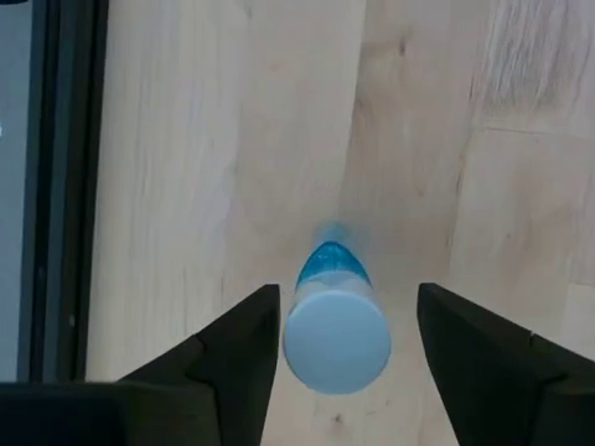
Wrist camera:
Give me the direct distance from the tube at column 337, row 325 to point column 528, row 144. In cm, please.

12.3

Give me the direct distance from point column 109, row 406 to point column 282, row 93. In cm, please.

15.3

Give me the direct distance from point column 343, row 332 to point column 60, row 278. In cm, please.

15.0

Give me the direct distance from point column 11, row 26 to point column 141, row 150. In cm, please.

8.4

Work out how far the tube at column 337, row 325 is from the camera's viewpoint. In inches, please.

3.3

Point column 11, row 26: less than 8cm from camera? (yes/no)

No

